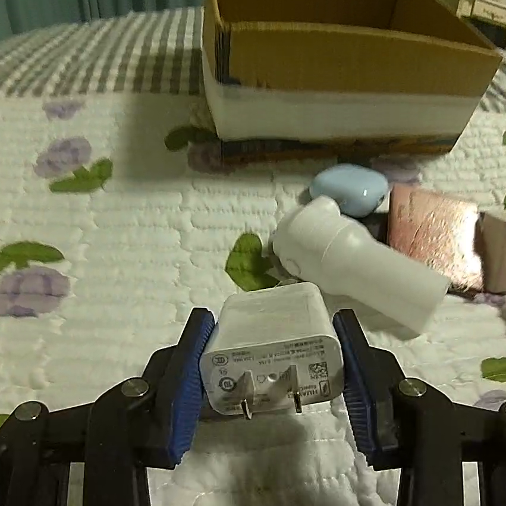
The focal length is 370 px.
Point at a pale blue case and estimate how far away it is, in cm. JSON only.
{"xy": [348, 191], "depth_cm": 23.2}
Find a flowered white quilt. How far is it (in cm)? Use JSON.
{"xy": [48, 236], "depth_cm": 19.7}
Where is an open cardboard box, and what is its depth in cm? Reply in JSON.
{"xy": [345, 57], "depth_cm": 19.5}
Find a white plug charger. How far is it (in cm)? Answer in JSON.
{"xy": [271, 346], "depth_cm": 9.0}
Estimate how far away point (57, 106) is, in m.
0.28
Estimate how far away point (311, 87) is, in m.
0.21
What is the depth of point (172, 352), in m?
0.09
